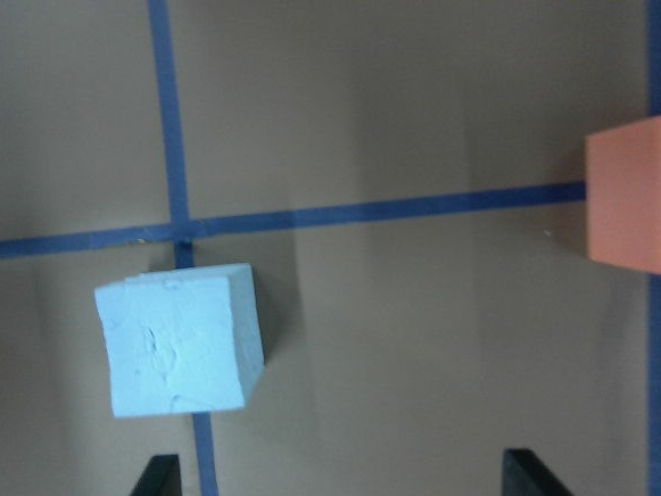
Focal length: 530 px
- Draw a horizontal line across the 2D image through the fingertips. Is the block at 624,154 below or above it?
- above
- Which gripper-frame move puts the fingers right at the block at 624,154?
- right 130mm, up 101mm and forward 83mm
